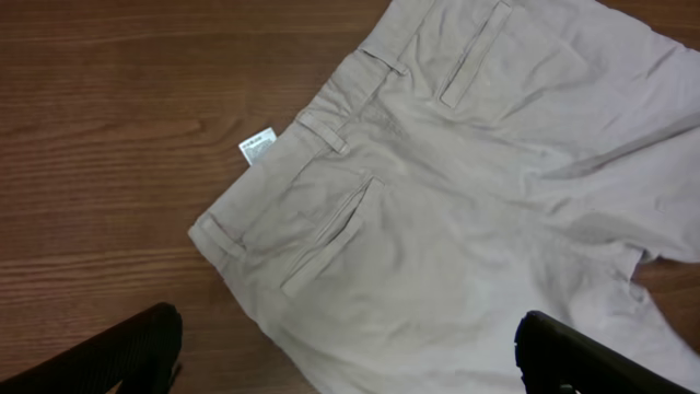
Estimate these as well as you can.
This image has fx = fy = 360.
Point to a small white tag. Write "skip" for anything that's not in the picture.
column 259, row 145
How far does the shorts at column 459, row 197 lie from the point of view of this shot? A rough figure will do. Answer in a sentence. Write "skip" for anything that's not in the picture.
It's roughly 15 inches from the lens.
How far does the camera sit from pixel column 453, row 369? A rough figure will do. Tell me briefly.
14 inches or so.
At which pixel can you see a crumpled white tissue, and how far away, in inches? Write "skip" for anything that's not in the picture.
skip
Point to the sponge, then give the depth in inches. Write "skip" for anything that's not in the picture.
skip
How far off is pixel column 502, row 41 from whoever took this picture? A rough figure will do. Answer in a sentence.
It's about 16 inches away.
